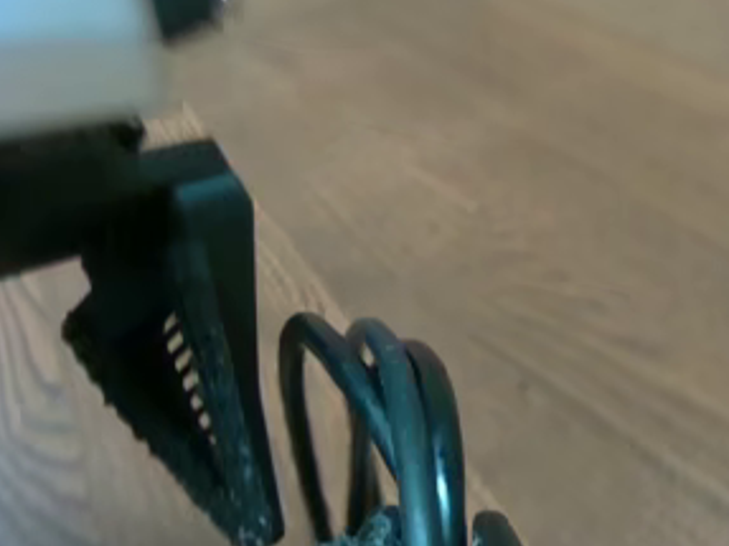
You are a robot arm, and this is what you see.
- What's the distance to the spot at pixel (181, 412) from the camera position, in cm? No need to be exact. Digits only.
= 20
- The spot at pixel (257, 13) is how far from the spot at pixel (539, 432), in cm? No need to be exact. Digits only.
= 71
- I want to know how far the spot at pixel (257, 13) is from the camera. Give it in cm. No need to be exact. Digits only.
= 96
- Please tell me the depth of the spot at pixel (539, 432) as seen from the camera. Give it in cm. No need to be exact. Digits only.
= 40
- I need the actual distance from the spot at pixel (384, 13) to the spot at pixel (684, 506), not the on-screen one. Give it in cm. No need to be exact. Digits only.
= 71
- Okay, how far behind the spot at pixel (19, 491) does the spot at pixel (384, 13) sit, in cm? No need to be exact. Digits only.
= 48
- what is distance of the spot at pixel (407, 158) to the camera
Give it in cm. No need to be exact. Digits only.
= 65
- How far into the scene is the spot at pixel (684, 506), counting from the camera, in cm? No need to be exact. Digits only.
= 34
